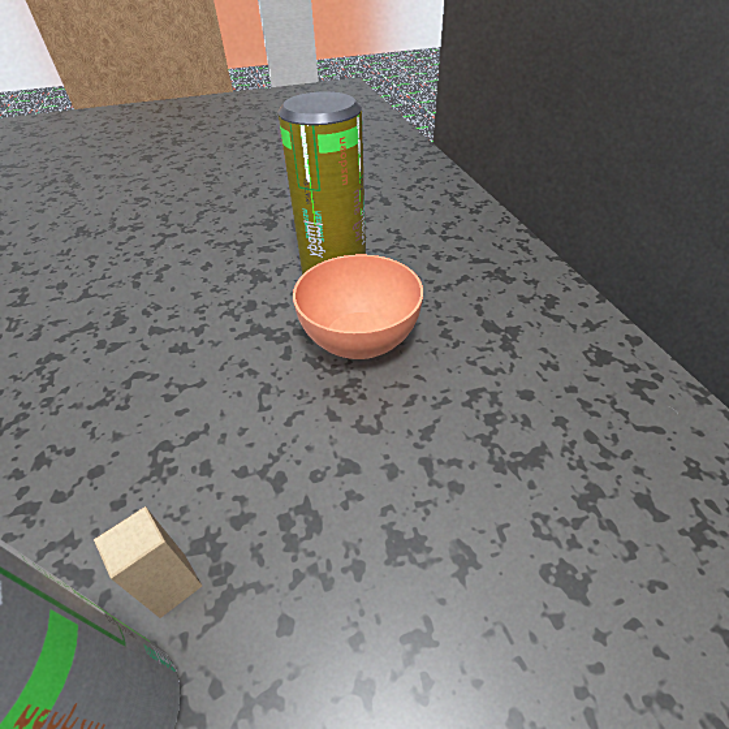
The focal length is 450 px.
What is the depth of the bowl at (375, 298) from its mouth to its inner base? 38 millimeters
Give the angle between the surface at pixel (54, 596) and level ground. 90°
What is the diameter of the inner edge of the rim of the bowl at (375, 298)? 82 millimeters
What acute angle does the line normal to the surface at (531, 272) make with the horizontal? 90°
